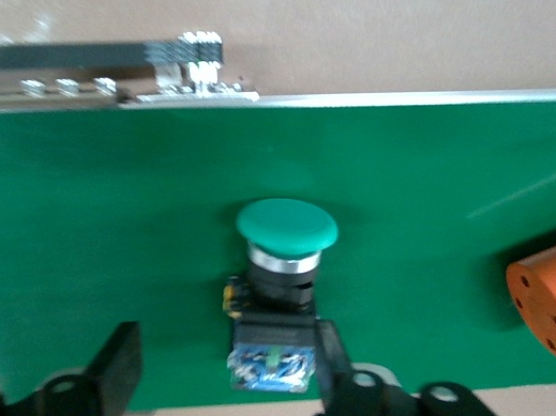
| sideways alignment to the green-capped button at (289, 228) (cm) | 2.4 to the right |
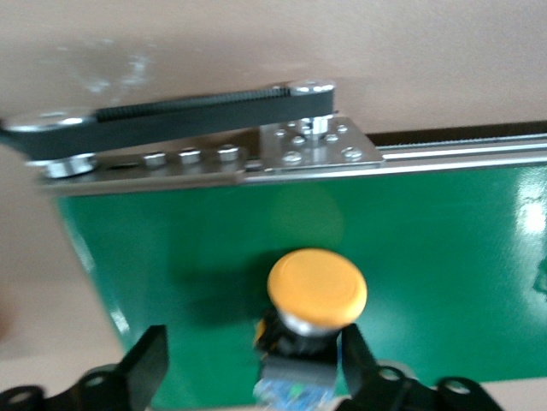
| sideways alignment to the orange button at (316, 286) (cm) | 2.7 to the right |
